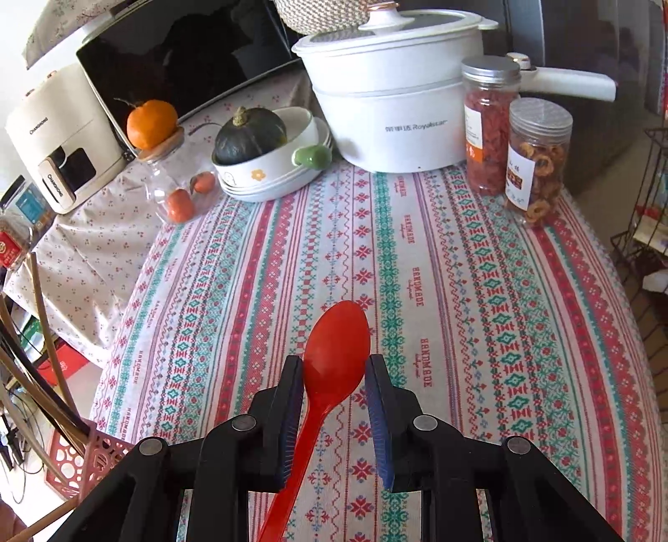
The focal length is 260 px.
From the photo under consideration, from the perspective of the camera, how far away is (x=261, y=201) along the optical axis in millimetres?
402

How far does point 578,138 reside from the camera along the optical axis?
0.476 m

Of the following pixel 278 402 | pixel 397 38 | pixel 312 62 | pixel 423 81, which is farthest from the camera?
pixel 312 62

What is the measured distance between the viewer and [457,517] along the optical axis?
0.147 ft

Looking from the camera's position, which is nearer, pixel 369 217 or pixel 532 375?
pixel 532 375

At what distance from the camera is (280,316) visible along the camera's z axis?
11.58 inches

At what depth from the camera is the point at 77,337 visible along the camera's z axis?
0.610 m

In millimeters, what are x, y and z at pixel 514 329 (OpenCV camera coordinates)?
(146, 40, 218)

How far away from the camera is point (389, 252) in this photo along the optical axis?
0.995 ft

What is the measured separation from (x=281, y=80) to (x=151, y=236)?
0.446 metres

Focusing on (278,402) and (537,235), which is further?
(537,235)

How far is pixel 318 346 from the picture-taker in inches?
4.93

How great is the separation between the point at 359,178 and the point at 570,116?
27.2cm

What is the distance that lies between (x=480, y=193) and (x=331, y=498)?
0.336 meters

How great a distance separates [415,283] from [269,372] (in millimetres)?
153

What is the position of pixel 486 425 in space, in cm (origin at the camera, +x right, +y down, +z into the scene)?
(10.7, 10.3, 18.3)

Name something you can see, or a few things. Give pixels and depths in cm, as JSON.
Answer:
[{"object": "electric pot", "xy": [388, 109], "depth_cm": 28.3}, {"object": "bowl", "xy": [259, 171], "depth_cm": 35.6}]

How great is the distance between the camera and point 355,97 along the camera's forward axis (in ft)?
0.940
